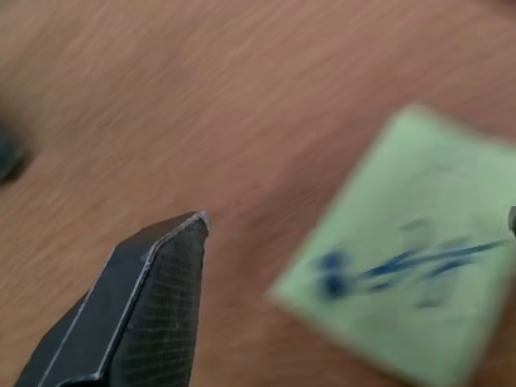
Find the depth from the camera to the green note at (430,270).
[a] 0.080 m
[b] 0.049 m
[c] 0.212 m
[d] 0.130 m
[d]
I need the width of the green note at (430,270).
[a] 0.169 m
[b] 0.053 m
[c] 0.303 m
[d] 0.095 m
[b]
